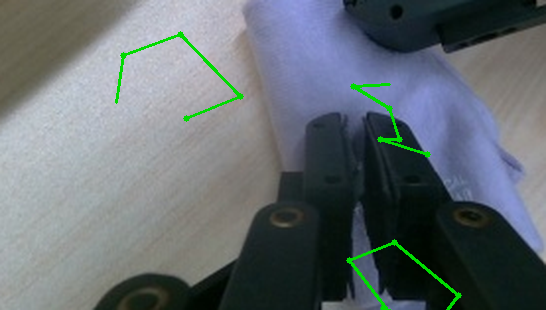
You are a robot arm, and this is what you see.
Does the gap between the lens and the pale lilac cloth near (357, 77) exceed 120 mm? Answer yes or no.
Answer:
No
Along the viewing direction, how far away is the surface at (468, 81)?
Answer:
137 mm
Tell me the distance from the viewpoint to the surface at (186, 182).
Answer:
118 mm
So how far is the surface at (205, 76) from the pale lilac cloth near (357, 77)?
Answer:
47 mm
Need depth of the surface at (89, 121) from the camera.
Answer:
113 mm
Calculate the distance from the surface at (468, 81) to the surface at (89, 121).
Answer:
116 mm
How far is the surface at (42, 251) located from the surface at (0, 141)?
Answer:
29 mm
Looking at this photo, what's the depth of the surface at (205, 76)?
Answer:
119 mm
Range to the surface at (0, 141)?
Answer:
109 mm
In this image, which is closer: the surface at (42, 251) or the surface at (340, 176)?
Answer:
The surface at (340, 176)
